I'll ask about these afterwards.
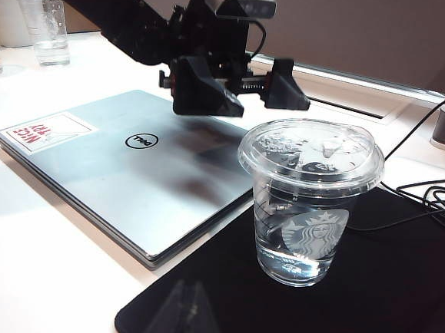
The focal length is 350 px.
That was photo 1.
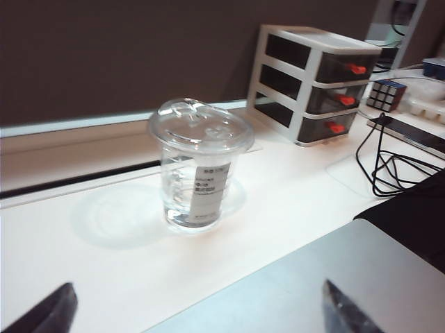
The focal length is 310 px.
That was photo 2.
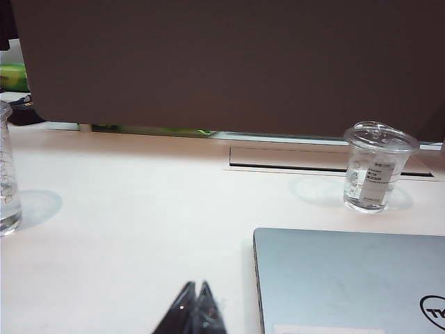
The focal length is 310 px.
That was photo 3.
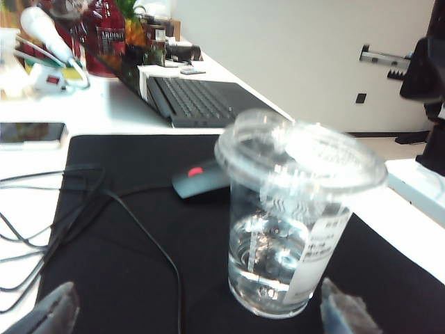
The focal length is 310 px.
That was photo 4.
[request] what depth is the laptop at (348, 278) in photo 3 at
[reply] Approximately 30.9 centimetres.
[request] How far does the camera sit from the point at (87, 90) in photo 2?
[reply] Approximately 44.3 centimetres.
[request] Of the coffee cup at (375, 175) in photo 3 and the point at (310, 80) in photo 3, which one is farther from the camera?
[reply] The point at (310, 80) in photo 3.
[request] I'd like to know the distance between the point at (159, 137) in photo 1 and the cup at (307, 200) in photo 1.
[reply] Approximately 26.6 centimetres.
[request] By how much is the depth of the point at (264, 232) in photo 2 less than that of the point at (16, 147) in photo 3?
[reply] 26.8 centimetres.
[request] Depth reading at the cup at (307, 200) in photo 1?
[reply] Approximately 21.6 centimetres.
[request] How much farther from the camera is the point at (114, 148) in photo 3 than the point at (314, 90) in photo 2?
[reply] 13.8 centimetres.
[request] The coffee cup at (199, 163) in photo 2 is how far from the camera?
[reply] Approximately 26.3 centimetres.
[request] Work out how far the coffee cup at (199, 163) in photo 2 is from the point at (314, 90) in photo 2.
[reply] Approximately 28.7 centimetres.
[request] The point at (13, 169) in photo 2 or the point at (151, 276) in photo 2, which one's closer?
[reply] The point at (151, 276) in photo 2.
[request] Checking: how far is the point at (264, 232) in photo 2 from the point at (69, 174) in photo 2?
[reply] Approximately 23.5 centimetres.
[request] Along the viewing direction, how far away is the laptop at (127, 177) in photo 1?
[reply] Approximately 36.5 centimetres.
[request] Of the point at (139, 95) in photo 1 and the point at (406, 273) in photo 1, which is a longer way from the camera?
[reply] The point at (139, 95) in photo 1.
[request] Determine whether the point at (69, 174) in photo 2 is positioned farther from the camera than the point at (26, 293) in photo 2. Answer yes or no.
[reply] Yes.
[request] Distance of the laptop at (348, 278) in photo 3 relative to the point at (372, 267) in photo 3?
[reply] Approximately 3.5 centimetres.
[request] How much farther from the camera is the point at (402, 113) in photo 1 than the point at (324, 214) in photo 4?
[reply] 41.2 centimetres.
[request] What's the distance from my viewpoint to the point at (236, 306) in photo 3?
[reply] Approximately 29.6 centimetres.
